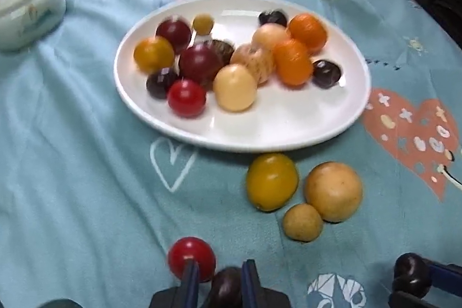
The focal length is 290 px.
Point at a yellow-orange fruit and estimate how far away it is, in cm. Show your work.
Pixel: (271, 180)
Edges: (272, 153), (272, 211)
Size in pixels = 211 - 153 = 58 px
Real size ~ 4.1 cm
Distance = focal length * real size / size in pixels = 290 * 4.1 / 58 = 20.5 cm
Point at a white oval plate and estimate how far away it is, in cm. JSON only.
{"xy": [294, 126], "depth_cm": 24.5}
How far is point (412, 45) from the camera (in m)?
0.322
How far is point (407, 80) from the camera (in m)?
0.288
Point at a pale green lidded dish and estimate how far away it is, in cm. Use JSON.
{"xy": [27, 13], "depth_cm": 28.1}
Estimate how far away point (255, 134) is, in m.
0.239
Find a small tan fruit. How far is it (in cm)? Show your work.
Pixel: (302, 221)
Edges: (294, 240), (311, 205)
Size in pixels = sqrt((311 - 294)**2 + (240 - 205)**2) = 39 px
Real size ~ 2.7 cm
Distance = focal length * real size / size in pixels = 290 * 2.7 / 39 = 20.1 cm
